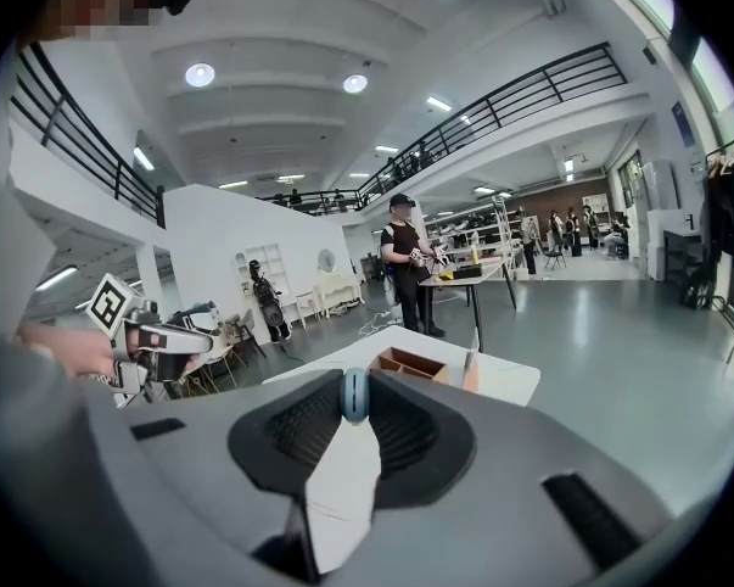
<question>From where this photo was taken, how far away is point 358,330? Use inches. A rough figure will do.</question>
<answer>Approx. 117 inches.</answer>
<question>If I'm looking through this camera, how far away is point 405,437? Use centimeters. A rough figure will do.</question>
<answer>Approx. 7 centimeters.</answer>
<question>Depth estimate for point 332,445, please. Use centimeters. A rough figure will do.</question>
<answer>Approx. 37 centimeters.</answer>
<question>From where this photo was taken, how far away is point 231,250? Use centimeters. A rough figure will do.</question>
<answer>Approx. 313 centimeters.</answer>
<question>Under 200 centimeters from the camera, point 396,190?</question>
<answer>No.</answer>
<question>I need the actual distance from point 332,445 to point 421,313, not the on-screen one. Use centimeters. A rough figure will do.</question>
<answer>Approx. 179 centimeters.</answer>
